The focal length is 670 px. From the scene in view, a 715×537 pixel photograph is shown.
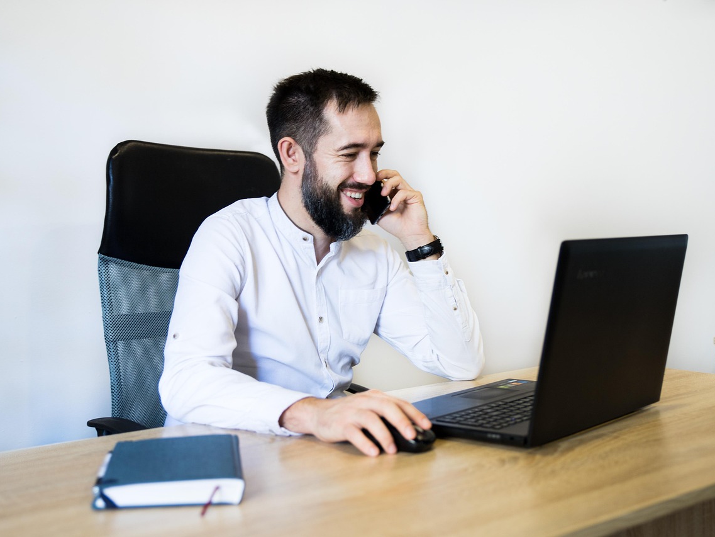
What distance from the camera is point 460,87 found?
2543mm

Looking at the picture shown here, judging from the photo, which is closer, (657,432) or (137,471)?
(137,471)

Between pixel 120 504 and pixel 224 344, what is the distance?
1.78 feet

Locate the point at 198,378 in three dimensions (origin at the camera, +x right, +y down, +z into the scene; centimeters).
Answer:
(-27, 19, 114)

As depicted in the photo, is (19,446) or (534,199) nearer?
(19,446)

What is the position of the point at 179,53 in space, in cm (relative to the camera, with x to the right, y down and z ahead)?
(-53, -64, 199)

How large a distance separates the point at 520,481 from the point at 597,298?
26cm

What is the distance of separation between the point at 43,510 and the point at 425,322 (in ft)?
3.47

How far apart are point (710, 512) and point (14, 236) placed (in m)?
1.72

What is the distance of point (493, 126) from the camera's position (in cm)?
263

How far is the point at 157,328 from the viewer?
158cm

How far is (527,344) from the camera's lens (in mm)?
2843

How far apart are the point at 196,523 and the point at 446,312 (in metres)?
0.98

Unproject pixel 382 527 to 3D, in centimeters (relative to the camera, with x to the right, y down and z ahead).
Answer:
(2, 26, 66)

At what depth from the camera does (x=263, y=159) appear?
178cm

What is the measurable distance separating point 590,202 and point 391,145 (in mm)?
1081

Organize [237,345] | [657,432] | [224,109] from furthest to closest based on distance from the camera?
[224,109]
[237,345]
[657,432]

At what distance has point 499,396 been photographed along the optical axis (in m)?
1.18

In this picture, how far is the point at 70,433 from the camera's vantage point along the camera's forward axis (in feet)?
6.25

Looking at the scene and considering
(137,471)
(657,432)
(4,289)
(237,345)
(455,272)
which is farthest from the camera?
(455,272)

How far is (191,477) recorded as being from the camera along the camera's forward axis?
726 mm

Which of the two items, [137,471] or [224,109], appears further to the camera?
[224,109]

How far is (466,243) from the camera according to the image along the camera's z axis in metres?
2.60
